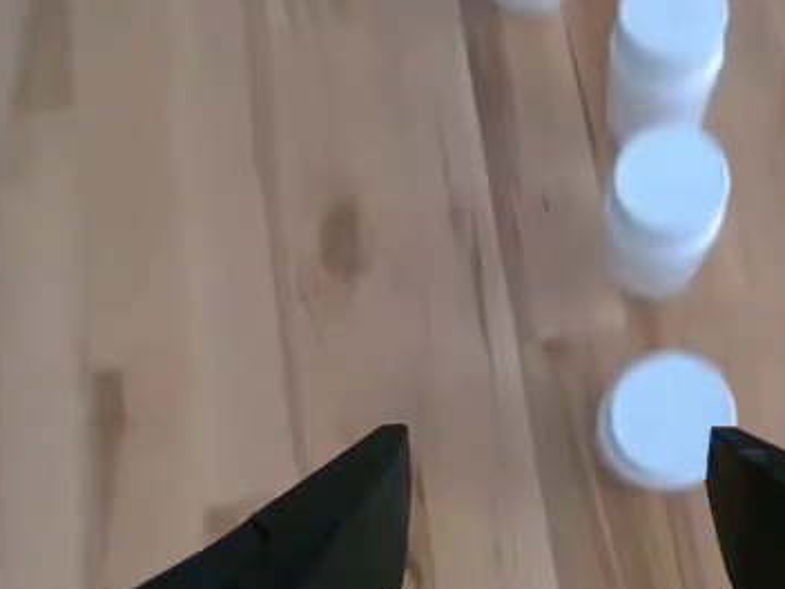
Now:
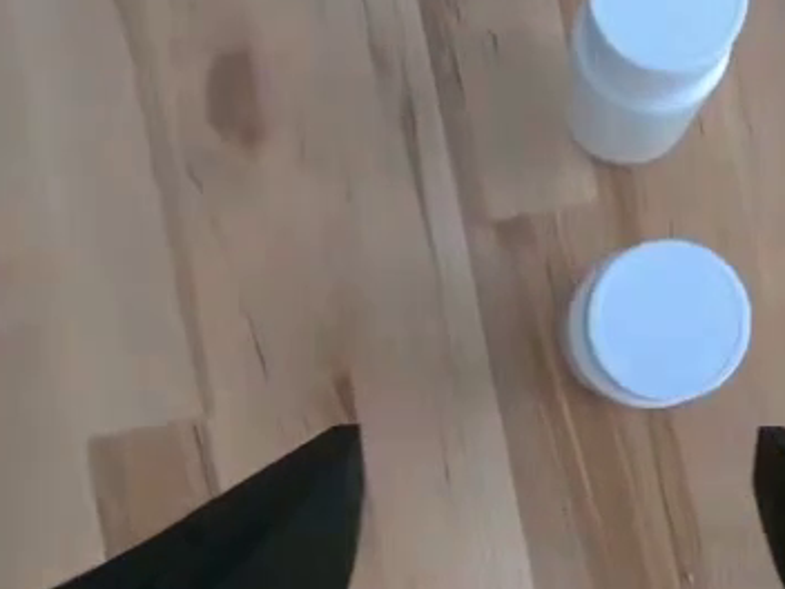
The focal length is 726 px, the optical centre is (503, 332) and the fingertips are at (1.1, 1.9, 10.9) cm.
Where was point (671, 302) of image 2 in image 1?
[675, 401]
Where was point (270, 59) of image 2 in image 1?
[371, 213]
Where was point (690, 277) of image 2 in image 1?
[691, 383]
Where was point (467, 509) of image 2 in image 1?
[513, 585]
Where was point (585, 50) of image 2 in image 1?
[611, 211]
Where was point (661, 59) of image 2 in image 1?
[665, 217]
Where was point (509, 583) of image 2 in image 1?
out of view
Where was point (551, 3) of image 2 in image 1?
[590, 174]
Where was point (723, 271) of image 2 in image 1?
[716, 380]
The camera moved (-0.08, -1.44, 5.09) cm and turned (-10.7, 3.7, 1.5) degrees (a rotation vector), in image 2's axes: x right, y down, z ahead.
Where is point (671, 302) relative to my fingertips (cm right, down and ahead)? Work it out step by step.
Same point in image 1: (675, 401)
Lens distortion: small
Without the rotation = (675, 401) rotated by (10.7, -3.7, -1.5) degrees = (626, 261)
Parallax in x = 626 − 671 = -45 px
Pixels from centre = 626 − 503 = 123 px
Depth = (focal length × move right − pixels from centre × move ahead) / parallax = (726 × (-0.08) − 123 × 5.09) / (-45) = (-58.08 − 626.07) / (-45) = -684.15 / (-45) = 15.2 cm
Right of the camera = (x − centre x) × depth / focal length = (671 − 503) × 15.2 / 726 = 3.5 cm
Down from the camera = (y − centre y) × depth / focal length = (302 − 332) × 15.2 / 726 = -0.6 cm
Offset = (right, down, depth) − fingertips = (3.5, -0.6, 15.2) − (1.1, 1.9, 10.9) = (2.4, -2.5, 4.3) cm
Between the fingers? no
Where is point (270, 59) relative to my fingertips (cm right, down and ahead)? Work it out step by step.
Same point in image 1: (371, 213)
Lens distortion: small
Without the rotation = (371, 213) rotated by (10.7, -3.7, -1.5) degrees = (309, 69)
Parallax in x = 309 − 270 = 39 px
Pixels from centre = 309 − 503 = -194 px
Depth = (focal length × move right − pixels from centre × move ahead) / parallax = (726 × (-0.08) − (-194) × 5.09) / 39 = (-58.08 − (-987.46)) / 39 = 929.38 / 39 = 23.8 cm
Right of the camera = (x − centre x) × depth / focal length = (270 − 503) × 23.8 / 726 = -7.6 cm
Down from the camera = (y − centre y) × depth / focal length = (59 − 332) × 23.8 / 726 = -8.9 cm
Offset = (right, down, depth) − fingertips = (-7.6, -8.9, 23.8) − (1.1, 1.9, 10.9) = (-8.7, -10.8, 12.9) cm
Between the fingers? no
